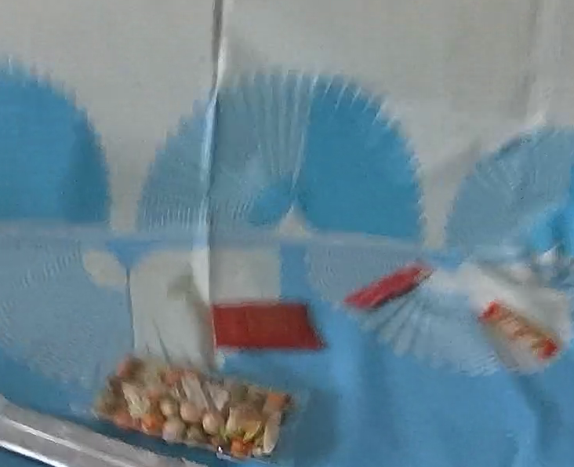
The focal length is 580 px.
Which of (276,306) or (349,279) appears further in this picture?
(349,279)

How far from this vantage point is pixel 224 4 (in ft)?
1.636

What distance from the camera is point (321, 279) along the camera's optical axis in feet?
1.689

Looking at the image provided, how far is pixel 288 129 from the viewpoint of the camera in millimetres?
536

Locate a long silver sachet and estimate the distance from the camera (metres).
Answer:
(87, 454), 0.323 metres

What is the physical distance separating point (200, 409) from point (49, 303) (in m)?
0.176

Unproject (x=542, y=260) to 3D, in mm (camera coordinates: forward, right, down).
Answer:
(588, 273, 19)

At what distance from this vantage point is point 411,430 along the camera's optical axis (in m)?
0.380

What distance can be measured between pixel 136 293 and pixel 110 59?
210 mm

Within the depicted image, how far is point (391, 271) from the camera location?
1.768 ft

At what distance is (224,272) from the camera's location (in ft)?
1.639

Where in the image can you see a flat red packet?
(265, 326)

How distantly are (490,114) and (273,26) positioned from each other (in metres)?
0.233

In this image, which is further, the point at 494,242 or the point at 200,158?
the point at 494,242

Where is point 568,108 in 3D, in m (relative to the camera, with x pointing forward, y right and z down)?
(0.581, 0.304, -0.147)

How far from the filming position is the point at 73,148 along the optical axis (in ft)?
1.625

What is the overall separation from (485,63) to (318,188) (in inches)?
8.58

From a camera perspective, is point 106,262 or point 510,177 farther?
point 510,177

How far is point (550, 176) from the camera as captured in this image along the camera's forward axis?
59.4 centimetres
